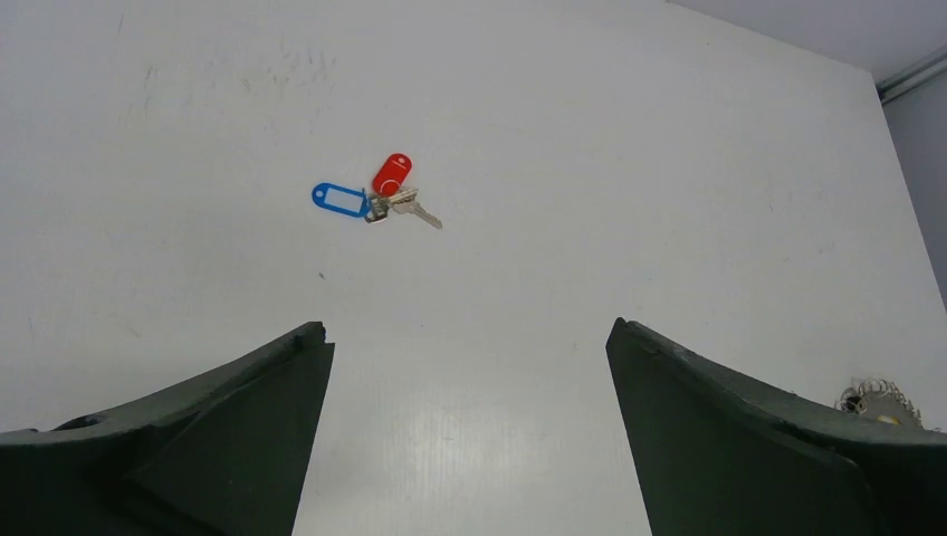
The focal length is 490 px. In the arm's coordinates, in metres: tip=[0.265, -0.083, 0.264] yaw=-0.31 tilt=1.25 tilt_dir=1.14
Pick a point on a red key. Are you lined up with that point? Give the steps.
Red key: at (392, 173)
Where the gripper would land if it went straight down: (367, 402)
Error right in the picture ~ 0.005 m
Error up in the picture ~ 0.194 m
Picture right, in the arm's axes = (cos(yaw), sin(yaw)) = (cos(-0.31), sin(-0.31)) = (0.952, -0.305)
Picture up, in the arm's axes = (-sin(yaw), cos(yaw)) = (0.305, 0.952)
Move = error right * picture right + error up * picture up = 0.005 * (0.952, -0.305) + 0.194 * (0.305, 0.952) = (0.064, 0.183) m
Target = tip + move = (0.265, -0.083) + (0.064, 0.183) = (0.329, 0.100) m
Distance to move = sqrt(0.064**2 + 0.183**2) = 0.194 m
Lined up (within 0.02 m)? 0.194 >= 0.02, so no
